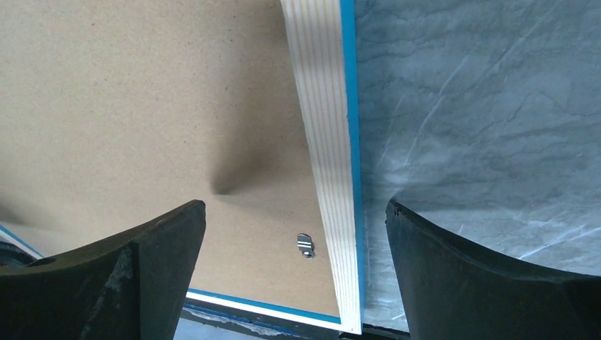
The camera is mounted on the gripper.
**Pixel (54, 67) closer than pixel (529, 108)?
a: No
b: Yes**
a

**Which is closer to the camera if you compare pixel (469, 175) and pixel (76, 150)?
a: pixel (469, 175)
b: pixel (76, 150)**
a

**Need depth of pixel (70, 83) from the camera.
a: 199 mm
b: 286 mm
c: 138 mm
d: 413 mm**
c

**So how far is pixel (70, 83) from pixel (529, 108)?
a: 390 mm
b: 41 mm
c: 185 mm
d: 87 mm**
c

